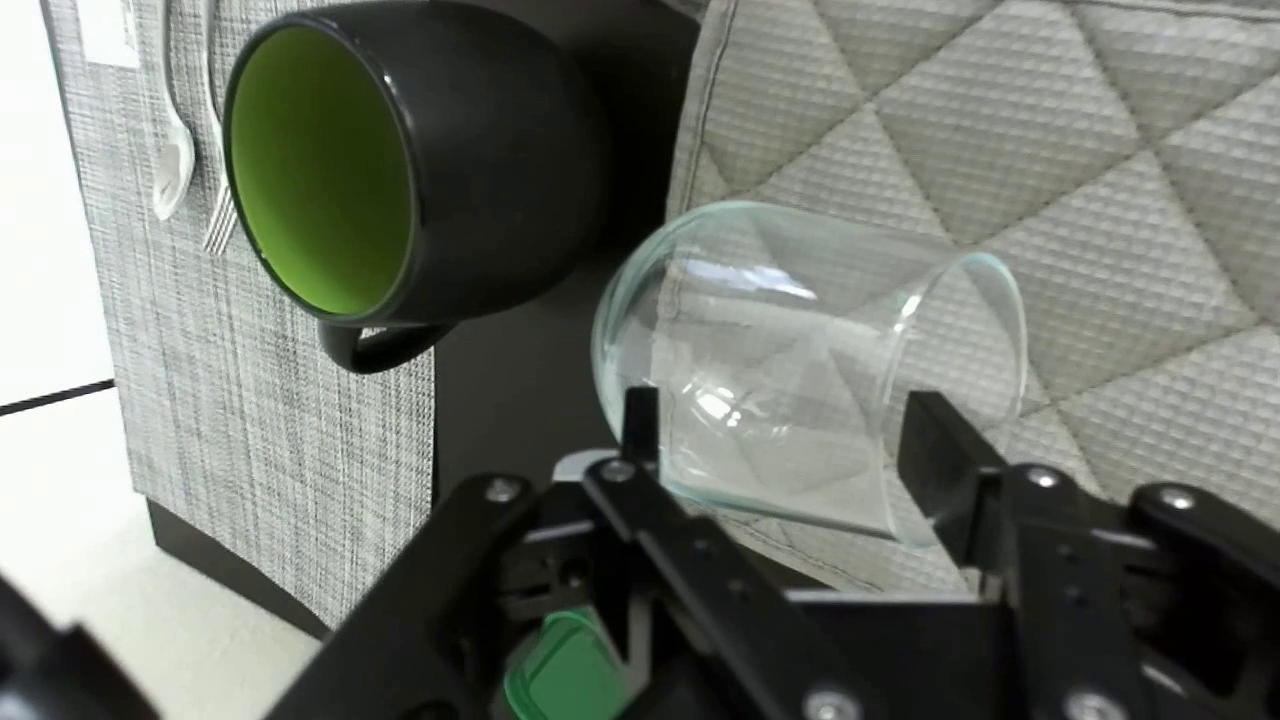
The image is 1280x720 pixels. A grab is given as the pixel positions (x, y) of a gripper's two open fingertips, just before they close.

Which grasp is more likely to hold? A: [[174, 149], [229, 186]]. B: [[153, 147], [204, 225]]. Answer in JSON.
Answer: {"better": "B", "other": "slips"}

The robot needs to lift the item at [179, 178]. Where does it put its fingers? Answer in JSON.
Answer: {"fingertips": [[148, 174], [219, 196]]}

